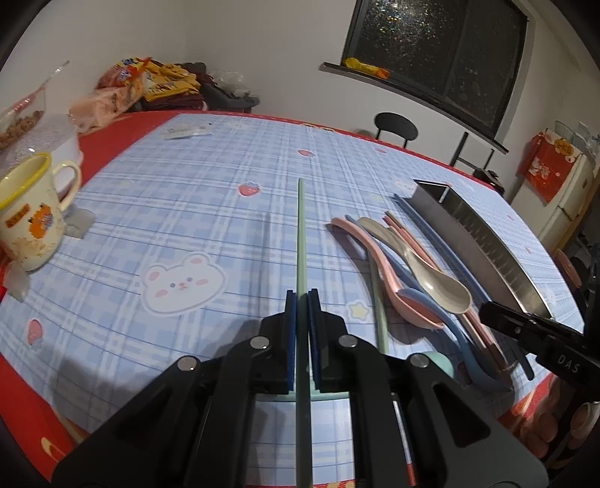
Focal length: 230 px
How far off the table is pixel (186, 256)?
0.0 cm.
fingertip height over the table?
3.0 cm.
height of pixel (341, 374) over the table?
6.8 cm.
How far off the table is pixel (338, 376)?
6.8 cm.
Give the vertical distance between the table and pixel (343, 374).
6.8 cm.
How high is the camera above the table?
14.3 cm.
